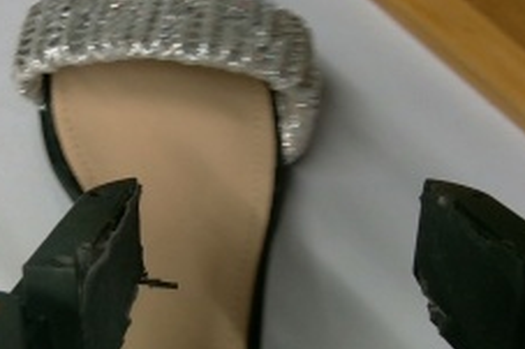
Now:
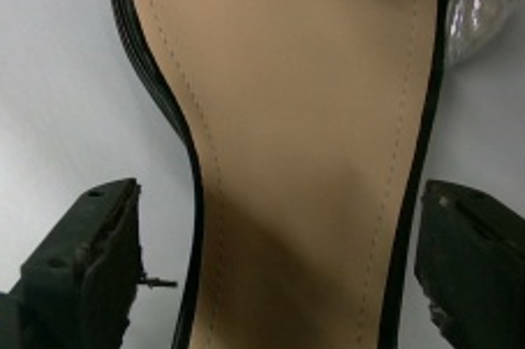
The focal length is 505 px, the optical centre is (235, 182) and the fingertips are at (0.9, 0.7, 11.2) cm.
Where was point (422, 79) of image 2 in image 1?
[265, 170]
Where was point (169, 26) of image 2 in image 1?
[83, 143]
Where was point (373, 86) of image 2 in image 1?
[231, 176]
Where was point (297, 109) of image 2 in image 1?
[177, 194]
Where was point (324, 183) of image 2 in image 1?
[199, 243]
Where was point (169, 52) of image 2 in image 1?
[83, 161]
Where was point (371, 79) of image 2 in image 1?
[229, 171]
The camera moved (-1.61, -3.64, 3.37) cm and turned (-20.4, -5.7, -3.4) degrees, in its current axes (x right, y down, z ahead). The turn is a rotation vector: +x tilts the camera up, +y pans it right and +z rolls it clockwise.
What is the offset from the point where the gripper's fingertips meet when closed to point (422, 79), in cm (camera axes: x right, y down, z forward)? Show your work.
Same point in image 1: (265, 170)
Lens distortion: small
Without the rotation = (265, 170) rotated by (20.4, 5.7, 3.4) degrees = (327, -17)
Shift in y = -17 - 79 = -96 px
Pixels from centre = -17 - 182 = -199 px
Depth = (focal length * move down - pixels from centre * move ahead) / shift = (505 * (-3.64) - (-199) * 3.37) / (-96) = (-1838.2 - (-670.63)) / (-96) = -1167.57 / (-96) = 12.2 cm
Right of the camera = (x - centre x) * depth / focal length = (422 - 235) * 12.2 / 505 = 4.5 cm
Down from the camera = (y - centre y) * depth / focal length = (79 - 182) * 12.2 / 505 = -2.5 cm
Offset = (right, down, depth) - fingertips = (4.5, -2.5, 12.2) - (0.9, 0.7, 11.2) = (3.6, -3.2, 1.0) cm
Between the fingers? no
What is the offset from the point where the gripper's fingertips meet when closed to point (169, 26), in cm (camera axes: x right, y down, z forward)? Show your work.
Same point in image 1: (83, 143)
Lens distortion: small
Without the rotation = (83, 143) rotated by (20.4, 5.7, 3.4) degrees = (133, -56)
Shift in y = -56 - 26 = -82 px
Pixels from centre = -56 - 182 = -238 px
Depth = (focal length * move down - pixels from centre * move ahead) / shift = (505 * (-3.64) - (-238) * 3.37) / (-82) = (-1838.2 - (-802.06)) / (-82) = -1036.14 / (-82) = 12.6 cm
Right of the camera = (x - centre x) * depth / focal length = (169 - 235) * 12.6 / 505 = -1.6 cm
Down from the camera = (y - centre y) * depth / focal length = (26 - 182) * 12.6 / 505 = -3.9 cm
Offset = (right, down, depth) - fingertips = (-1.6, -3.9, 12.6) - (0.9, 0.7, 11.2) = (-2.5, -4.6, 1.4) cm
Between the fingers? no
